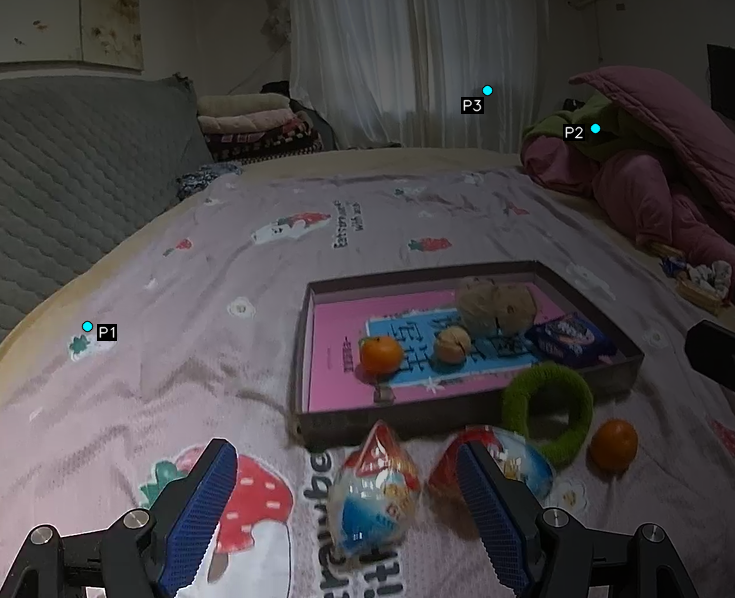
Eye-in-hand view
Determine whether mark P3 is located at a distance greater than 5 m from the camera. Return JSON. {"answer": false}
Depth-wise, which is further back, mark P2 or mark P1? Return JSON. {"answer": "mark P2"}
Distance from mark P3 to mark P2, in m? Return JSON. {"answer_m": 2.232}
